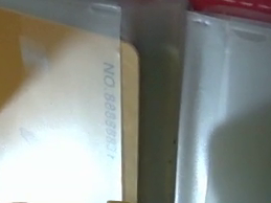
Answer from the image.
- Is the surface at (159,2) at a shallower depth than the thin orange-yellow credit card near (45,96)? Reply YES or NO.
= YES
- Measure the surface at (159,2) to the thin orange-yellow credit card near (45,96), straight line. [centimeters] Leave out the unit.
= 4.2
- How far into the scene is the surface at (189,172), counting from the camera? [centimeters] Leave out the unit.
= 9.3
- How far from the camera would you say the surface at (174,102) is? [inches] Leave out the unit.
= 3.4
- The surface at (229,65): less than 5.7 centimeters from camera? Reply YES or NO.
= NO
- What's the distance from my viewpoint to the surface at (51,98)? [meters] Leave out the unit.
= 0.103
